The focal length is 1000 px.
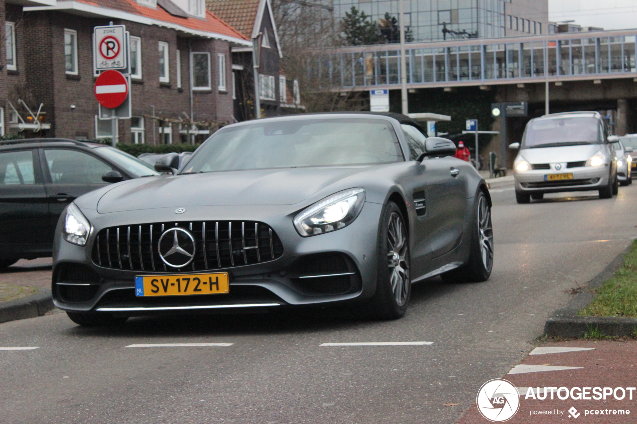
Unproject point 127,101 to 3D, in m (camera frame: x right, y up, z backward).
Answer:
(-2.53, 1.46, -13.21)

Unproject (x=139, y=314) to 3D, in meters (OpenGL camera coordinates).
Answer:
(-1.11, -0.64, -6.21)

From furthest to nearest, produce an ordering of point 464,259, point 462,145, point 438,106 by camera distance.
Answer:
point 438,106 > point 462,145 > point 464,259

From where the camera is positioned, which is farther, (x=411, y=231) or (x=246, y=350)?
(x=411, y=231)

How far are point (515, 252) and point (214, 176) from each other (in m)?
5.27

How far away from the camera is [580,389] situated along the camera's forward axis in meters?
4.35

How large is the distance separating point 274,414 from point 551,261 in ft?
21.0

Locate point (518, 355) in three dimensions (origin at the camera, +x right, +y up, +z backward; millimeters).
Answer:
(1047, -749, -5215)

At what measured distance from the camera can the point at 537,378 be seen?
4.56 m

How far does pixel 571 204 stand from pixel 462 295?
13874 mm

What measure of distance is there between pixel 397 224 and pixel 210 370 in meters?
1.96

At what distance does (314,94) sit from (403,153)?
4540 cm

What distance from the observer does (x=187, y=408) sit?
4285mm

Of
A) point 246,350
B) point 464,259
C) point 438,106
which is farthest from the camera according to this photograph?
point 438,106

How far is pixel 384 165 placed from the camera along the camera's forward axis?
22.9ft

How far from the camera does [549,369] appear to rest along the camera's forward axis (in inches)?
187

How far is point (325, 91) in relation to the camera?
5247cm

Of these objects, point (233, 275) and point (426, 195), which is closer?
point (233, 275)

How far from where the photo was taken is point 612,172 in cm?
2255

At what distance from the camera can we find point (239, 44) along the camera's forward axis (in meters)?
47.9

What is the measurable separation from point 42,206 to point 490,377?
7296 millimetres

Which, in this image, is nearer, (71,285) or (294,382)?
(294,382)

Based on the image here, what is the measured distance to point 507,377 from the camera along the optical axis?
462 cm
